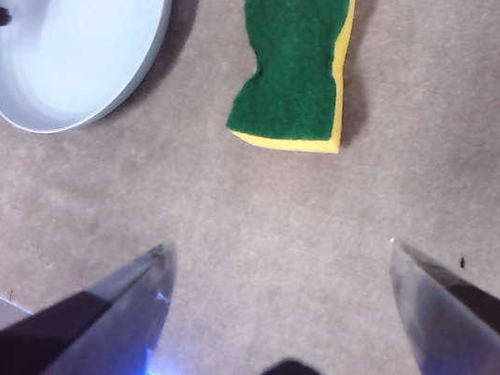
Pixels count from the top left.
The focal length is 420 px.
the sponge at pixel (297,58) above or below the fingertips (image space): Above
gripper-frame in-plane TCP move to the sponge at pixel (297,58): Right 0.8 cm, up 4.4 cm
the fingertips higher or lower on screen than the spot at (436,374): Higher
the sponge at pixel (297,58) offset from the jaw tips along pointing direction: 13.0 cm
